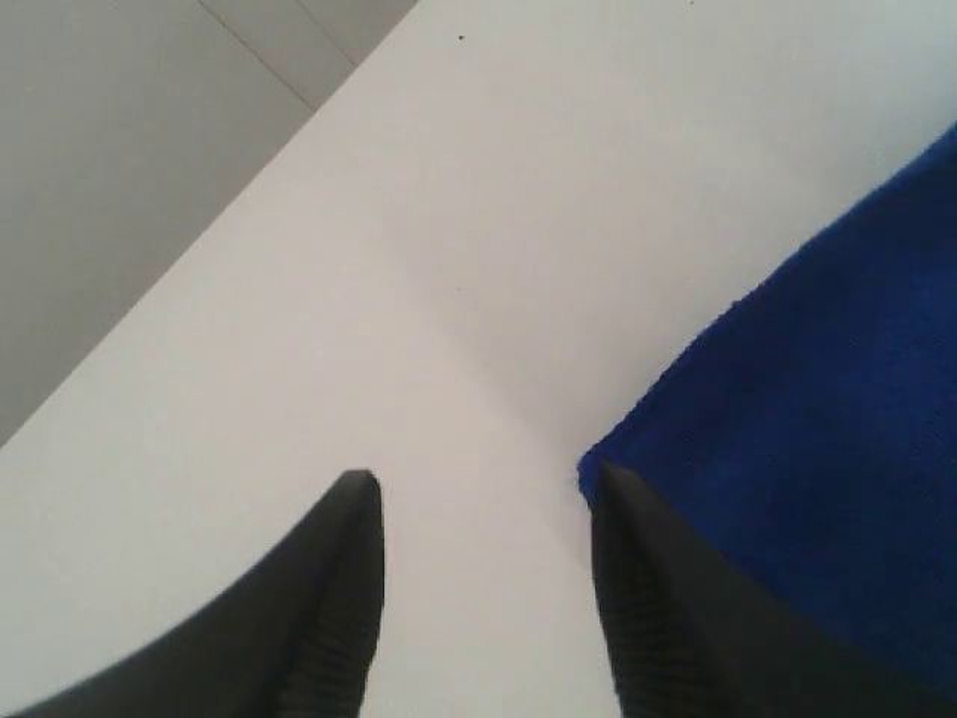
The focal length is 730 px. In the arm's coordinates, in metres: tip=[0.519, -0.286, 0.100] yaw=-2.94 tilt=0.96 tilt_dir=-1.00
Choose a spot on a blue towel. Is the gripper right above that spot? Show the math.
Blue towel: pixel (796, 434)
Spot straight below the gripper: (634, 600)
Offset right in the image ≈ 0.046 m
Offset up in the image ≈ 0.034 m
Image right, in the arm's axes = (cos(yaw), sin(yaw)) = (cos(-2.94), sin(-2.94)) = (-0.980, -0.200)
Image up, in the arm's axes = (-sin(yaw), cos(yaw)) = (0.200, -0.980)
Move = offset right · image right + offset up · image up = 0.046 · (-0.980, -0.200) + 0.034 · (0.200, -0.980) = (-0.038, -0.043) m
Goal = tip + move = (0.519, -0.286) + (-0.038, -0.043) = (0.481, -0.329) m
Distance to move = √((-0.038)² + (-0.043)²) = 0.057 m
Lined up (within 0.02 m)? 0.057 ≥ 0.02, so no
